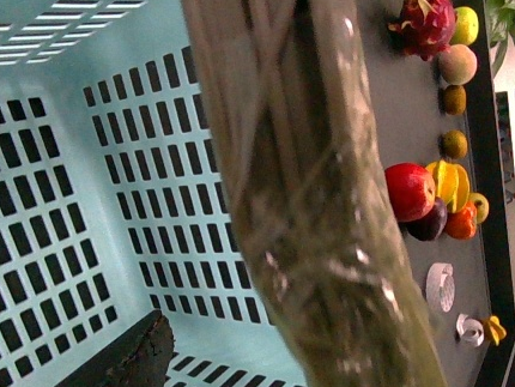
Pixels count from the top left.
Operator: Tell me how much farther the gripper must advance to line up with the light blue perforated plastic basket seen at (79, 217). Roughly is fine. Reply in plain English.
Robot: About 23 cm, forward only.
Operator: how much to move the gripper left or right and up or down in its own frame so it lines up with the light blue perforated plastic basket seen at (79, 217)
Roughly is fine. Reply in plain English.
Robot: Move the gripper 18 cm to the left and 10 cm down.
